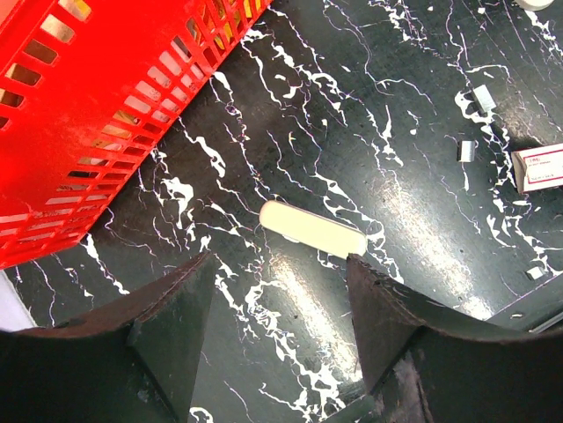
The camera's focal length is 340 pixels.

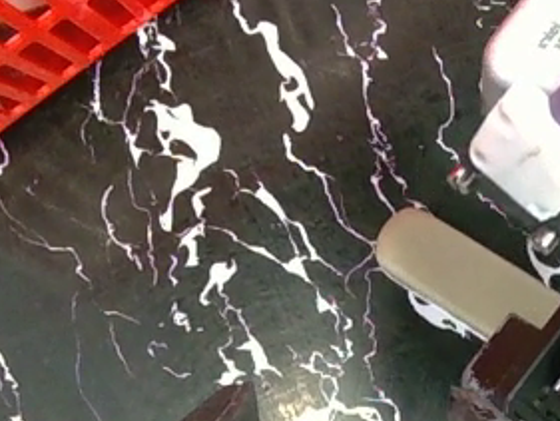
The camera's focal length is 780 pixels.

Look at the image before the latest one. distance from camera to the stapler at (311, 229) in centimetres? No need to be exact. 31 centimetres
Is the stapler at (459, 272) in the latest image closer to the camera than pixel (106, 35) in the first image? no
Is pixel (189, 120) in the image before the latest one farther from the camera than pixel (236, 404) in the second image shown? yes
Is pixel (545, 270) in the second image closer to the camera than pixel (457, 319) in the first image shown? no
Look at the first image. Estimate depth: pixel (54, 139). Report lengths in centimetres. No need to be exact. 23 centimetres
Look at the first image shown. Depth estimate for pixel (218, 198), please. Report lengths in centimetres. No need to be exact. 38 centimetres
